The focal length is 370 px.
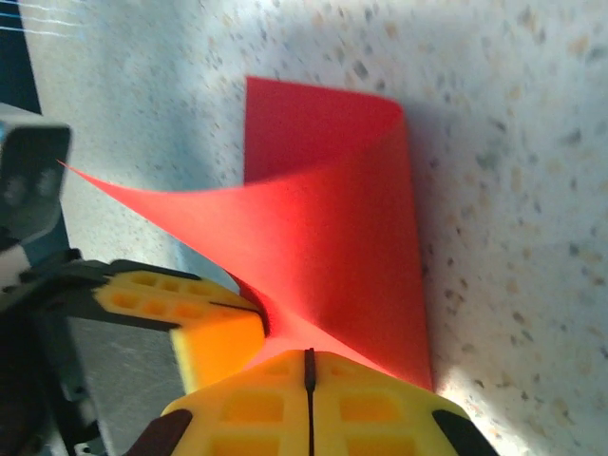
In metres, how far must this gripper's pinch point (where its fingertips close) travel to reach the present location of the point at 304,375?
0.019

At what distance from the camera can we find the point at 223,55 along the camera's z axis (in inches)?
5.58

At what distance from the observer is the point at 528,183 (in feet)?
0.230

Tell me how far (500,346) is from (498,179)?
36 millimetres

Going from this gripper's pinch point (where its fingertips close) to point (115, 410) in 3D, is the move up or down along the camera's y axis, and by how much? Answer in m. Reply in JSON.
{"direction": "down", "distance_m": 0.028}

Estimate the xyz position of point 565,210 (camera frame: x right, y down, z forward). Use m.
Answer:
(0.047, -0.004, 0.066)

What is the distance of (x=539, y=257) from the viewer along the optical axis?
0.071 m

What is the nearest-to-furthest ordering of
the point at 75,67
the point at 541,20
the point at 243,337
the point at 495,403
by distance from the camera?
the point at 541,20, the point at 495,403, the point at 243,337, the point at 75,67

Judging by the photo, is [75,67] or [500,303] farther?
[75,67]

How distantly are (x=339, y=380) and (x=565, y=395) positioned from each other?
1.76 inches

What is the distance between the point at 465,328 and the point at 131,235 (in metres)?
0.271

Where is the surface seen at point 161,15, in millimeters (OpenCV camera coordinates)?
(-69, -104, 177)

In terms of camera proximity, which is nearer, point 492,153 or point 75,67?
point 492,153

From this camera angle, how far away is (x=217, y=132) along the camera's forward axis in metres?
0.157

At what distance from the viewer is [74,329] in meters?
0.120

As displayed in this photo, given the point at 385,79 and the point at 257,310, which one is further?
the point at 257,310

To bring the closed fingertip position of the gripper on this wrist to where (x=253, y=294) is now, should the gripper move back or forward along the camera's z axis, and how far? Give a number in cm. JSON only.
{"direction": "forward", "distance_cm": 6.1}

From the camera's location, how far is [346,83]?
9.9cm

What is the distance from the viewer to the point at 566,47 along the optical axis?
2.43 inches

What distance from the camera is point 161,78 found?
7.50 inches

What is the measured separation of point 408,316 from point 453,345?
0.015 meters

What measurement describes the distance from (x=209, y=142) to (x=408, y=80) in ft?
0.339

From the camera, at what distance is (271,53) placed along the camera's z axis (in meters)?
0.120

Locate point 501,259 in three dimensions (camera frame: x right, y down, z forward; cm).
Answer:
(4.1, 0.6, 7.7)

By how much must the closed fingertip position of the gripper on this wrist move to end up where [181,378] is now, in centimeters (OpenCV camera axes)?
(-4.4, 1.6, 3.4)

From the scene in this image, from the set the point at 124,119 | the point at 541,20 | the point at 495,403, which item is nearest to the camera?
the point at 541,20

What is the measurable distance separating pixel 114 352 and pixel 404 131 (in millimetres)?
113
